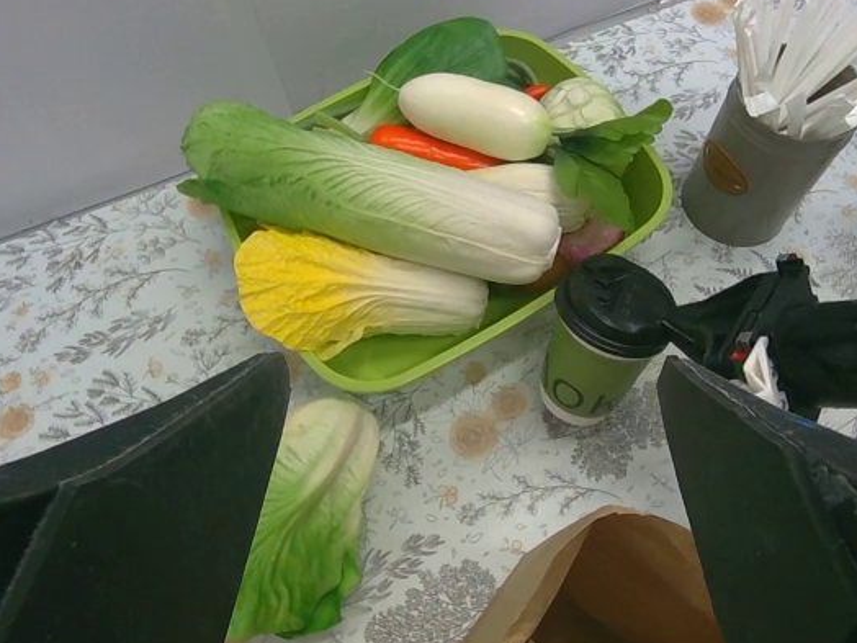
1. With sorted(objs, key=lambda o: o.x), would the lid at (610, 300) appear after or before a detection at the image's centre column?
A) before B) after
B
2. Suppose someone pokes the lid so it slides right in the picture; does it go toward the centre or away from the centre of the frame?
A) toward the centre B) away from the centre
B
